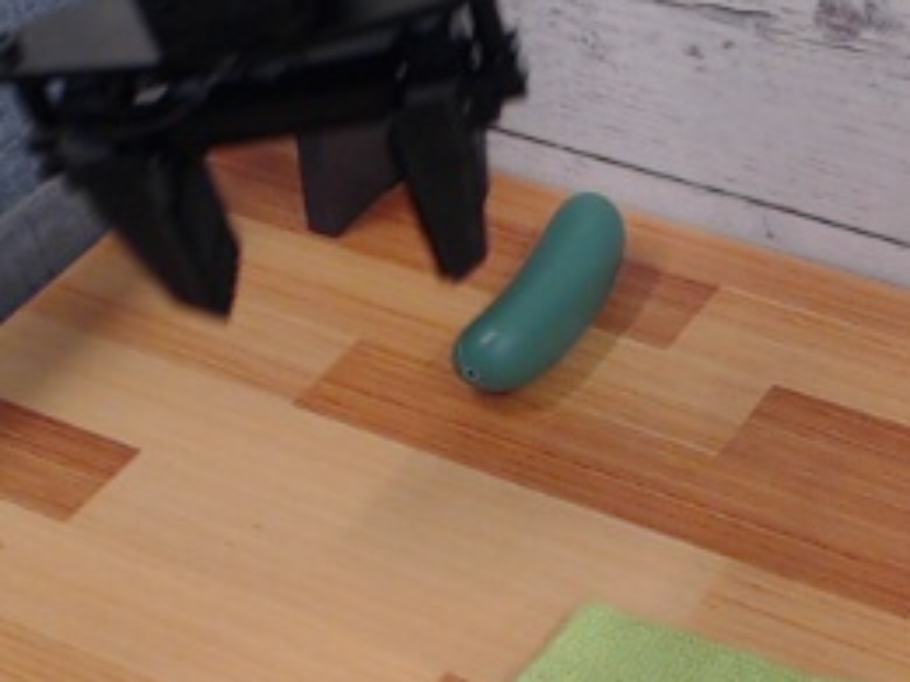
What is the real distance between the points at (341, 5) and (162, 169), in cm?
5.4
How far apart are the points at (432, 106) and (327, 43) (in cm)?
2.3
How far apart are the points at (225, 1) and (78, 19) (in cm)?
4.1
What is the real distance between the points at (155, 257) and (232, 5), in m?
0.067
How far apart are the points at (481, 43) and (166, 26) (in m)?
0.059
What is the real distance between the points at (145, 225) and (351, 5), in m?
0.065
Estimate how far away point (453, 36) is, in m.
0.411
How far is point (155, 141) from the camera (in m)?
0.425
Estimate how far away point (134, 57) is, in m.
0.405
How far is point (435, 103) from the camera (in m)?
0.410
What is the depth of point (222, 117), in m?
0.421
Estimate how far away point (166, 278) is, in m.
0.445
